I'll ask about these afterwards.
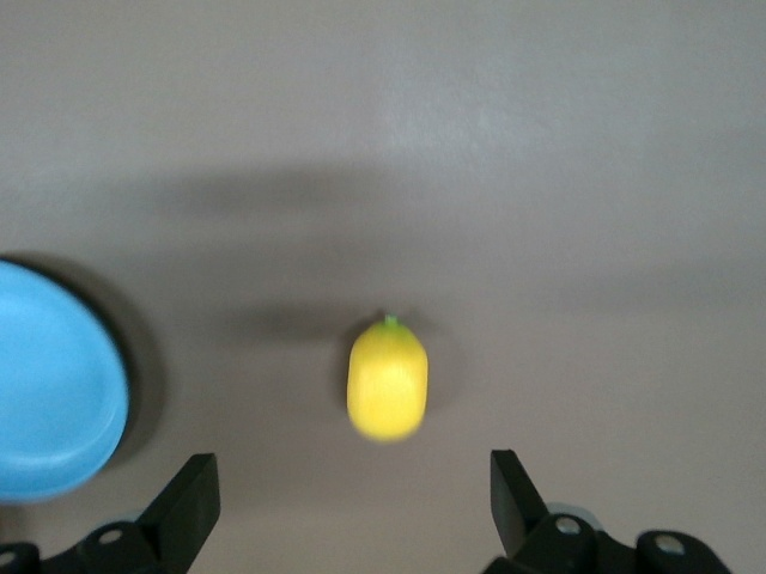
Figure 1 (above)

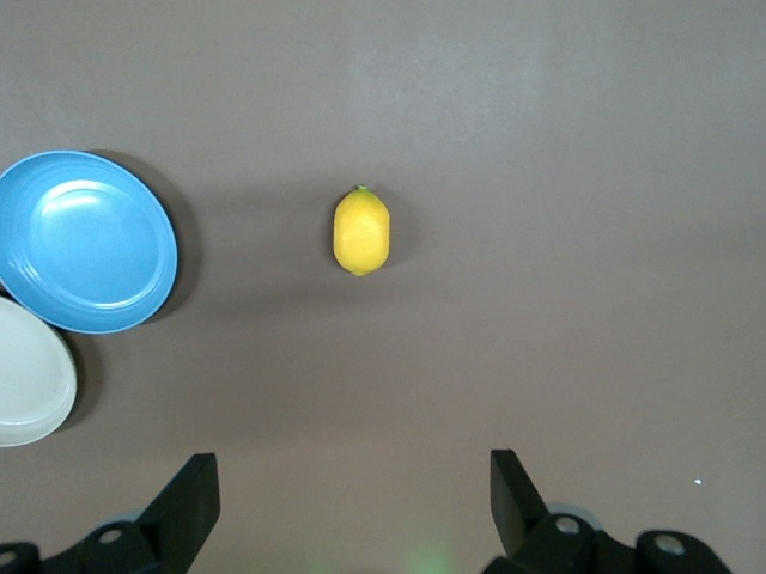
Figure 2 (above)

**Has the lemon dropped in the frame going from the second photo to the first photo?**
yes

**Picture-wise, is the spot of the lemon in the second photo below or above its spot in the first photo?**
above

